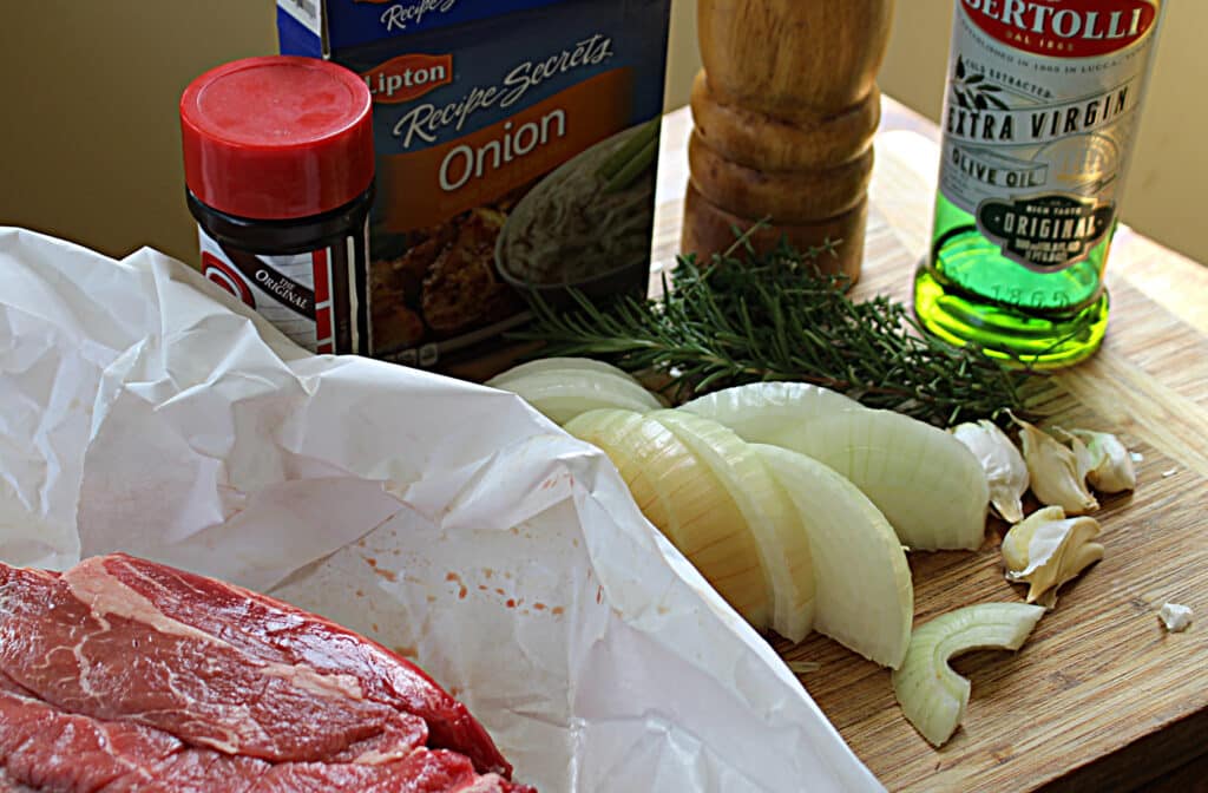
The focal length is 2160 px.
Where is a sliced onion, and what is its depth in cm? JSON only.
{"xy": [756, 516], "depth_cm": 59.3}
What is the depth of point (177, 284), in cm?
58.8
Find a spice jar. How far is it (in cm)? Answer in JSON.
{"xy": [284, 191], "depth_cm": 56.5}
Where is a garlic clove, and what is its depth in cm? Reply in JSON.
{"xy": [998, 465], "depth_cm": 64.8}
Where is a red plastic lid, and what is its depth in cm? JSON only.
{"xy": [277, 138], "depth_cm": 56.2}
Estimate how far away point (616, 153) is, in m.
0.678
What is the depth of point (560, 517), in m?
0.570
